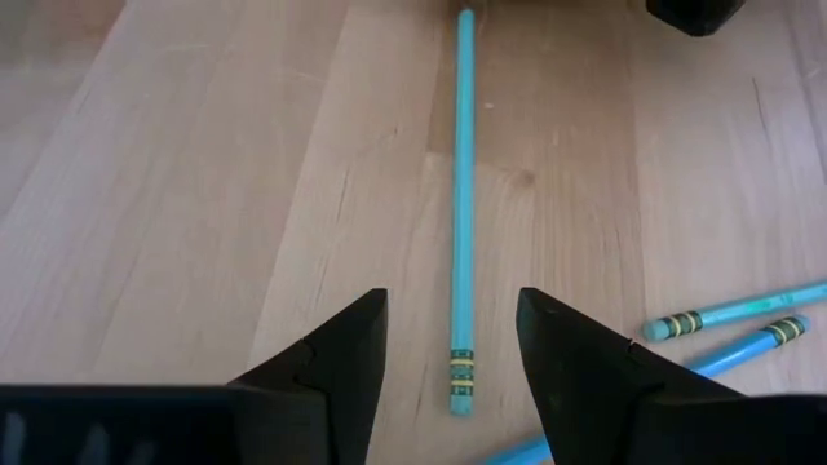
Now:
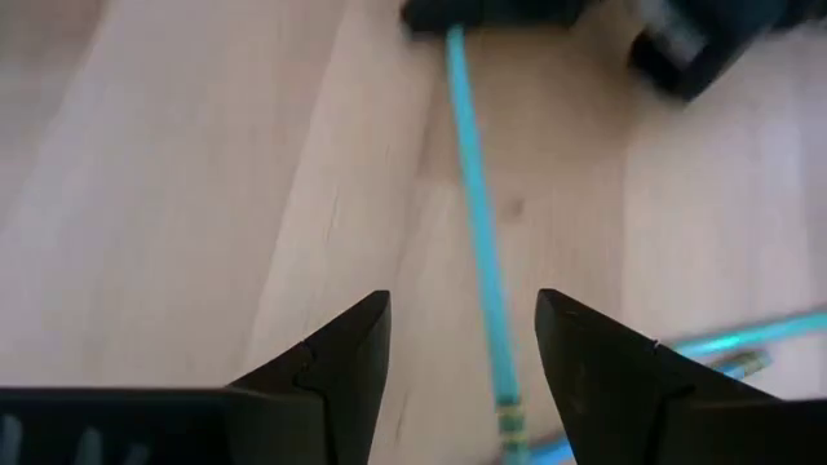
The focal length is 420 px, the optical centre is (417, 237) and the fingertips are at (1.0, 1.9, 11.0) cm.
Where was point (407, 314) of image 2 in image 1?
[418, 298]
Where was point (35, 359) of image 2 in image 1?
[37, 351]
